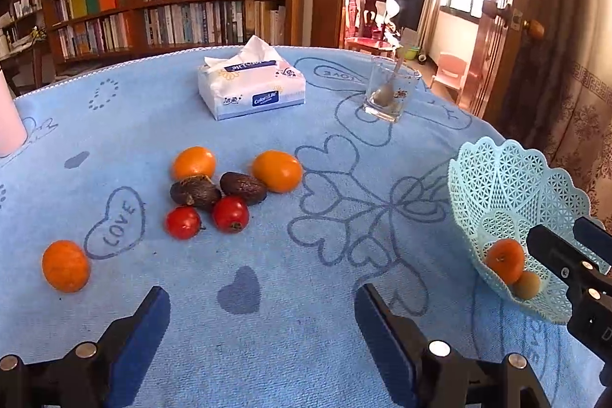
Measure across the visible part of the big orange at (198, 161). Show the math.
True span ≈ 3.8 cm
Opposite edges: (172, 164), (215, 160)
Span in the image = √((215 - 172)² + (164 - 160)²) = 43 px
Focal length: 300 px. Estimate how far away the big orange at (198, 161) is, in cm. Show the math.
Distance from the camera = focal length · true span / span in the image = 300 · 3.8 / 43 = 26.5 cm
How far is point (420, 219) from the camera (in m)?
0.247
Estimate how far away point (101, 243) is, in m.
0.224
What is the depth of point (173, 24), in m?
1.212
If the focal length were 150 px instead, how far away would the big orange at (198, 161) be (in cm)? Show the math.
Distance from the camera = focal length · true span / span in the image = 150 · 3.8 / 43 = 13.3 cm
